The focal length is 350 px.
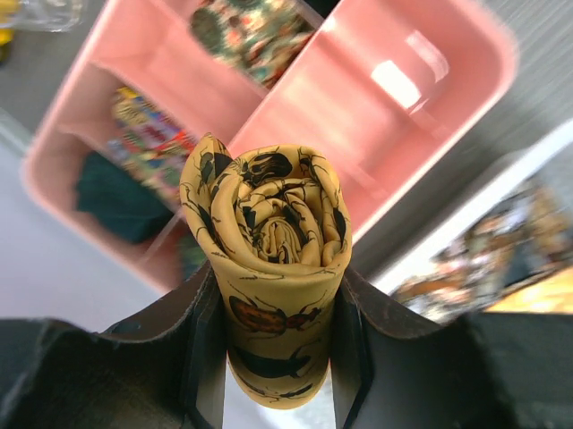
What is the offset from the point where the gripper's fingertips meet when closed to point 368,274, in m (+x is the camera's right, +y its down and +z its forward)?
(0.088, 0.043, 0.219)

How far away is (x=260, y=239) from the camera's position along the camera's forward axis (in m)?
0.104

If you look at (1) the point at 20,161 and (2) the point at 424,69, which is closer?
(2) the point at 424,69

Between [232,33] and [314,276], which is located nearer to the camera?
[314,276]

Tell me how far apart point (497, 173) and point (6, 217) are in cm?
43.2

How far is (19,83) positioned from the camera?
0.343 m

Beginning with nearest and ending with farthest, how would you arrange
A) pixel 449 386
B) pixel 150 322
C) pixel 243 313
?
pixel 449 386
pixel 150 322
pixel 243 313

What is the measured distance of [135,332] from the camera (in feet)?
0.214

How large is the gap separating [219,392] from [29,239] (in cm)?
32.4

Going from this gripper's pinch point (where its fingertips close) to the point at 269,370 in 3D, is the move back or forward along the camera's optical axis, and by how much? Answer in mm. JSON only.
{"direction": "back", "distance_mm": 40}

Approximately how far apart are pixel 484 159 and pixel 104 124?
336 millimetres

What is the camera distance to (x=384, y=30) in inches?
11.11

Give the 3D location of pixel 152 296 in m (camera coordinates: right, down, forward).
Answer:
(-0.150, 0.089, 0.390)

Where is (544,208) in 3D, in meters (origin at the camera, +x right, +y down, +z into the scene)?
(0.199, -0.006, 0.268)

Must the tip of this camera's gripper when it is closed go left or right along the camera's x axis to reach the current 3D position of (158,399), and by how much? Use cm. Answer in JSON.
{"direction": "left", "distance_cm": 1.8}

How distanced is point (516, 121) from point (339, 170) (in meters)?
0.159

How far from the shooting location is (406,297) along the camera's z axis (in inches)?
12.66

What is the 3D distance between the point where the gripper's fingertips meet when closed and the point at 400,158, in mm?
174

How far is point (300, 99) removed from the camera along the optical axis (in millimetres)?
306

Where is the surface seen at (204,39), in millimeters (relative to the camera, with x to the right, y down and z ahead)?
(-60, -127, 251)

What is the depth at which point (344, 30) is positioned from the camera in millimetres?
283

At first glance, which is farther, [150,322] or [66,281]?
[66,281]

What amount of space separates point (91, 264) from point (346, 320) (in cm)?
35.3

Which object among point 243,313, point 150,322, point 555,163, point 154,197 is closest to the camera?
point 150,322

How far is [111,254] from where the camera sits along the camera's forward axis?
0.288 metres

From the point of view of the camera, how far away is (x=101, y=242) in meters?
0.284
